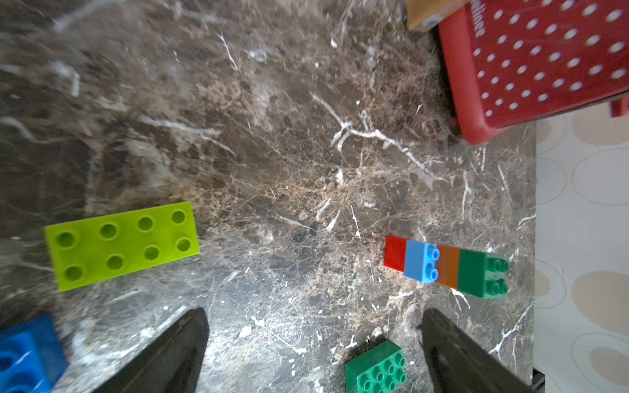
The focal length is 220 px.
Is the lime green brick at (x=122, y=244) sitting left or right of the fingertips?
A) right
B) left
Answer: B
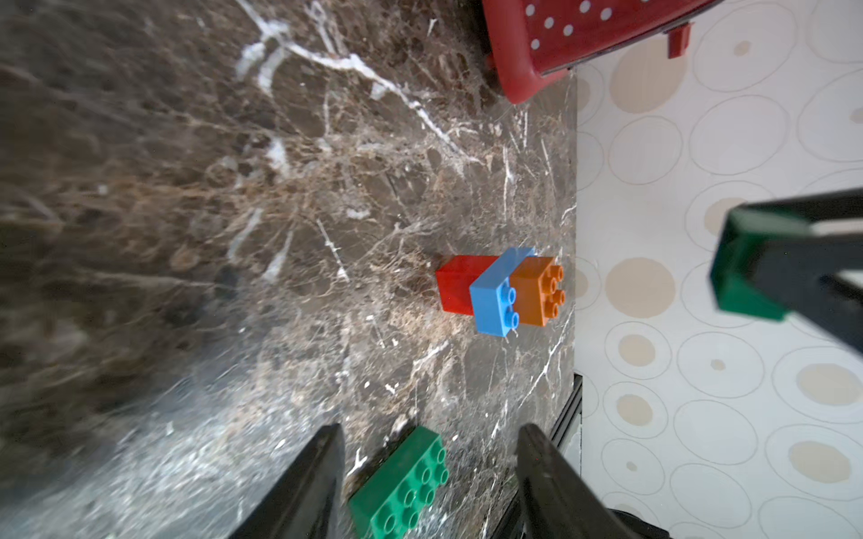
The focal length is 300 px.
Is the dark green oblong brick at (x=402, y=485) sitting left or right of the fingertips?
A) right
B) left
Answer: B
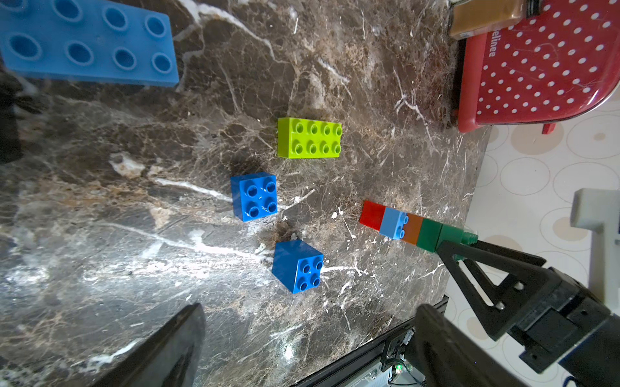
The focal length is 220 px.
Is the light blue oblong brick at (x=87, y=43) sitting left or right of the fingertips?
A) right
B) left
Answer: B
